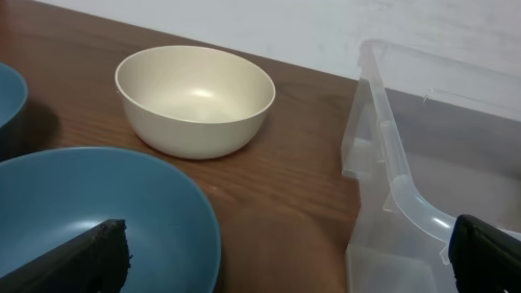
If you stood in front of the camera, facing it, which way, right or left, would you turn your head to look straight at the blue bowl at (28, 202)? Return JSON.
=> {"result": "right"}
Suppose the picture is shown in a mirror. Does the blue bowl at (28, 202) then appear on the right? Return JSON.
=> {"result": "yes"}
